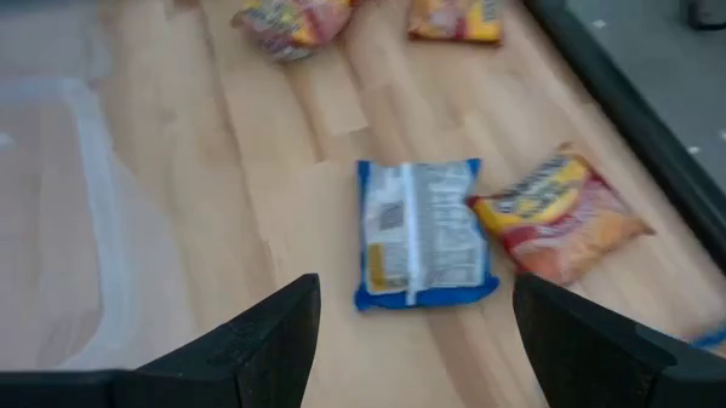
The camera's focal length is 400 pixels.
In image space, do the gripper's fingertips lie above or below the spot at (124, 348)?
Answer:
In the picture, the gripper's fingertips are above the spot at (124, 348).
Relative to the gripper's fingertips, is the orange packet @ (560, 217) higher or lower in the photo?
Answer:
The orange packet @ (560, 217) is higher in the photo.
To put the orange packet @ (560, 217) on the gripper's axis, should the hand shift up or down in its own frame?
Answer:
Go down.
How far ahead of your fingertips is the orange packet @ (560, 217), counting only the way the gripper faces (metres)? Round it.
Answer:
Approximately 0.22 m.
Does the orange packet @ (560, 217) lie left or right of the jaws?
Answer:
Easy: right.
